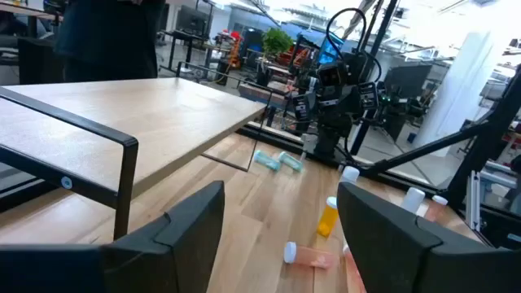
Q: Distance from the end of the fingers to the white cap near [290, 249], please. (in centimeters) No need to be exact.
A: 26 cm.
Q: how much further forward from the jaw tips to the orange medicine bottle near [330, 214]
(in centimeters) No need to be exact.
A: 26 cm.
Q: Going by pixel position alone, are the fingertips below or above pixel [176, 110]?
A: Below.
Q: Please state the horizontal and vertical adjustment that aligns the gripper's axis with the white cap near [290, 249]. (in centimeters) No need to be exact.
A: Right by 3 cm, down by 18 cm.
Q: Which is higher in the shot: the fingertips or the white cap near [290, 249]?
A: The fingertips.
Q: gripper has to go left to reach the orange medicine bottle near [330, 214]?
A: No.
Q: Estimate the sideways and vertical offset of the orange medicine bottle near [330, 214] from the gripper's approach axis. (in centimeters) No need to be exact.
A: Right by 10 cm, down by 18 cm.
